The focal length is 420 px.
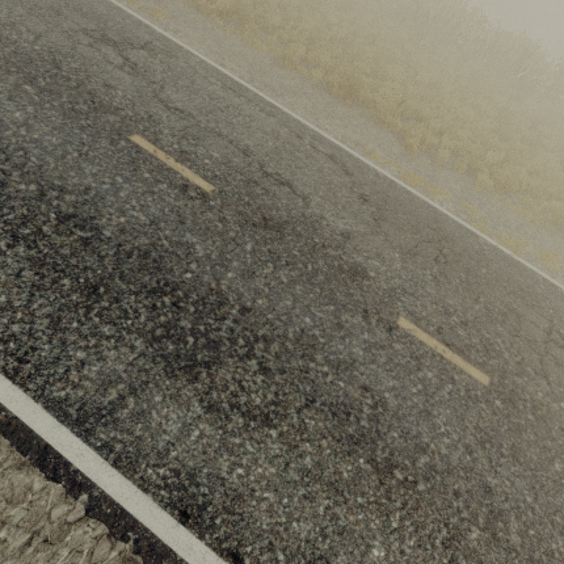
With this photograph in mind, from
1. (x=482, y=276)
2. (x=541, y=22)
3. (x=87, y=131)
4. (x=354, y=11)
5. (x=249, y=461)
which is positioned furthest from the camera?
(x=541, y=22)

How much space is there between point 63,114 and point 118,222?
7.94ft

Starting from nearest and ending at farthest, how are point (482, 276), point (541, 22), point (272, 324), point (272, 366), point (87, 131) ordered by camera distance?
point (272, 366)
point (272, 324)
point (87, 131)
point (482, 276)
point (541, 22)

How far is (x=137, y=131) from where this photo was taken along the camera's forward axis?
695 cm

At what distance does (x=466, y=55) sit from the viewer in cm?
1700

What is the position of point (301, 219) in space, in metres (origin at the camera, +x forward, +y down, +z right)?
(6.81, -1.04, 0.33)

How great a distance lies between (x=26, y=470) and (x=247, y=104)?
7.26m

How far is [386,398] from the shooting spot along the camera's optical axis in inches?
207

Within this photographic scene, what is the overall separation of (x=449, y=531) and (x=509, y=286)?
15.0 ft

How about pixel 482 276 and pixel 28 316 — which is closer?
pixel 28 316

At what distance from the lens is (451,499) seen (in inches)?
187

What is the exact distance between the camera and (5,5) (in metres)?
8.13

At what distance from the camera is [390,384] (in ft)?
17.7

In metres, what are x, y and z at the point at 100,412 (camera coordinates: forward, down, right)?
(4.39, 1.23, -1.73)

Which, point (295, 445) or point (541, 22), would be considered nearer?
point (295, 445)

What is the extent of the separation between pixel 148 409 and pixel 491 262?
6.48 metres

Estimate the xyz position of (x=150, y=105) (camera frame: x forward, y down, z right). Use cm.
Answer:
(753, -321, -236)

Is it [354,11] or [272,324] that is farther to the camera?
[354,11]

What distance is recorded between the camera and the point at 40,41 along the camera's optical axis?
773 cm

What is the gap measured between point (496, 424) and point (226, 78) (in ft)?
27.9

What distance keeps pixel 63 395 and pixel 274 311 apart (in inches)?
95.4

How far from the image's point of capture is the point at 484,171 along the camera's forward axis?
1016cm

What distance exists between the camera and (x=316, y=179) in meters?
7.70
